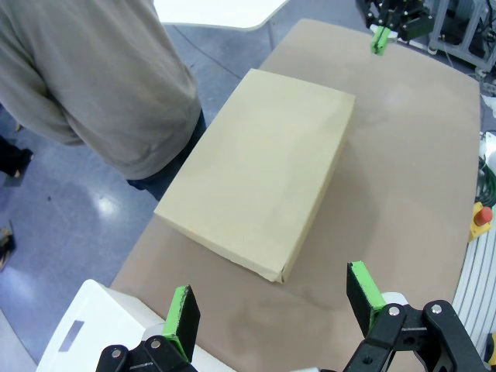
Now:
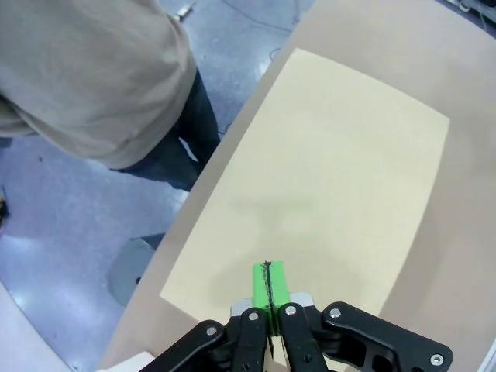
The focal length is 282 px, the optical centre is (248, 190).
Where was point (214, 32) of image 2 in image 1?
[209, 90]
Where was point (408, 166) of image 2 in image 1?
[321, 122]
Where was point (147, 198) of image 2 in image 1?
hidden
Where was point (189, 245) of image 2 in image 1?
[178, 176]
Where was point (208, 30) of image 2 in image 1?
[204, 88]
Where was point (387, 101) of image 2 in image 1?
[307, 90]
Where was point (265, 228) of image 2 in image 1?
[226, 162]
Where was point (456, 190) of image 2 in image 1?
[386, 158]
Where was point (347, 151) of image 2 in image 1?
[279, 118]
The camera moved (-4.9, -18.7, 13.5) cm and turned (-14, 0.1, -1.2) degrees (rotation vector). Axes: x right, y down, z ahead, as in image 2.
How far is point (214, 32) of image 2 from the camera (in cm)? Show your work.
Match in image 1: (209, 90)
Lens distortion: too large to triangulate
Depth by eye ≈ 153.8 cm
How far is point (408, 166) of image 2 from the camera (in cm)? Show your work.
Match in image 1: (321, 122)
Lens distortion: too large to triangulate
Depth by eye ≈ 27.1 cm
